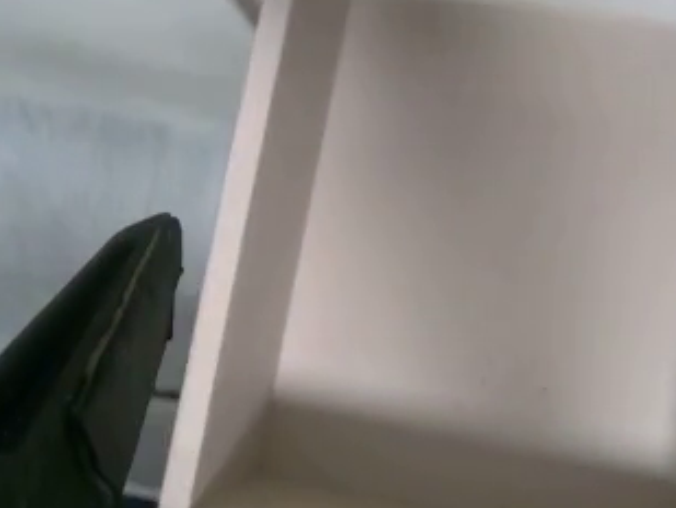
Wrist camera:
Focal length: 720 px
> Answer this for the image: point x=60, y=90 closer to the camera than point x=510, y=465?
no
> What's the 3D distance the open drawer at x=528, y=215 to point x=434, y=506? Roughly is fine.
That's roughly 24 cm.
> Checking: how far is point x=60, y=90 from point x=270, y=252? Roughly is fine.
Close to 44 cm.
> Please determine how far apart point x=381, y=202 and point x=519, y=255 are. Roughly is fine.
Just about 12 cm.
